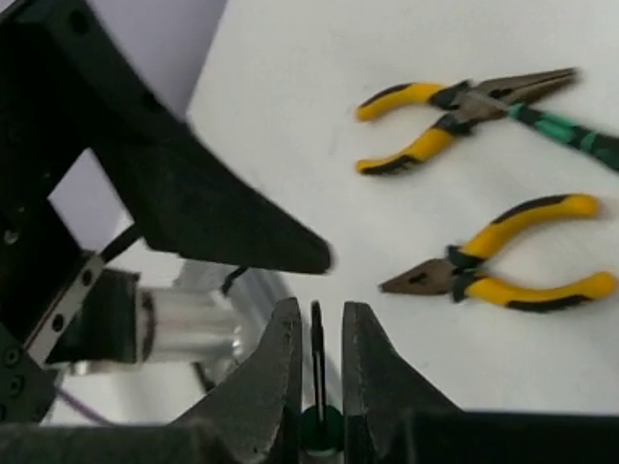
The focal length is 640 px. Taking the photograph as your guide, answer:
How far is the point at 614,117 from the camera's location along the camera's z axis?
29.8cm

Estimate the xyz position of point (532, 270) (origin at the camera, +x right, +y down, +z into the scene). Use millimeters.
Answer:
(117, 20, 330)

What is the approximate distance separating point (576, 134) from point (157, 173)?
20.4cm

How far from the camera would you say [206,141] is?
65.7 centimetres

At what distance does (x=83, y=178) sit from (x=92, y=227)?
0.242 ft

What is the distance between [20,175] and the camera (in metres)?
0.185

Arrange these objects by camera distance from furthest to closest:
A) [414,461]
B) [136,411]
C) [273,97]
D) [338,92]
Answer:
[136,411], [273,97], [338,92], [414,461]

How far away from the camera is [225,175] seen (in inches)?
8.27

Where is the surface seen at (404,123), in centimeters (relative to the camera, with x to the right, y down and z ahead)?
(6.3, -7.1, 41.7)

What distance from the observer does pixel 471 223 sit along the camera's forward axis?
1.199ft

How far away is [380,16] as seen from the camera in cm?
44.4

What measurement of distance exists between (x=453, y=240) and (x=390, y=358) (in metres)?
0.279

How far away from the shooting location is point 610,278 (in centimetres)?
28.7

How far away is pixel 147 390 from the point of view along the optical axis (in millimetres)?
715

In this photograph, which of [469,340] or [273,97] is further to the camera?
[273,97]

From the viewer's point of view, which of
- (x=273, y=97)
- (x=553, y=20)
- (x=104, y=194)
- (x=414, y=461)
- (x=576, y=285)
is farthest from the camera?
(x=104, y=194)

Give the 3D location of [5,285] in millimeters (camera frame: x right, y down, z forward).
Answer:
(-93, 16, 196)

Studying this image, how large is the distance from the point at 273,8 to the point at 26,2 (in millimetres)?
406

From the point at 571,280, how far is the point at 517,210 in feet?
0.143

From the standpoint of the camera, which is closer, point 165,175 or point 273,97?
point 165,175

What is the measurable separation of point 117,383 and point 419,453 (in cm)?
81.4

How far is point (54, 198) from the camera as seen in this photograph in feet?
2.510

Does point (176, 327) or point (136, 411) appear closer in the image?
point (176, 327)
